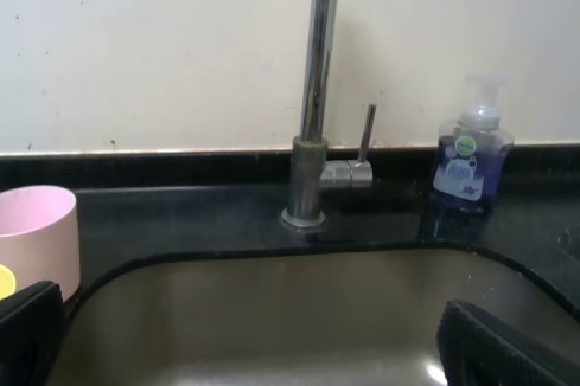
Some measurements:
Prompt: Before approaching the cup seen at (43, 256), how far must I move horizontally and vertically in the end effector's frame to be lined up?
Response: 0.155 m to the left, 0.111 m down

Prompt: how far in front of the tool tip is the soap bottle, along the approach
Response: Roughly 0.346 m

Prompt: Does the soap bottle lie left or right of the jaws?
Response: Right

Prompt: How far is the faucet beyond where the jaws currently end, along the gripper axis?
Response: Roughly 0.289 m

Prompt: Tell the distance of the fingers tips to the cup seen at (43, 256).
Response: Roughly 0.239 m

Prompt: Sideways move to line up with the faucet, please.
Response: 0.061 m to the right

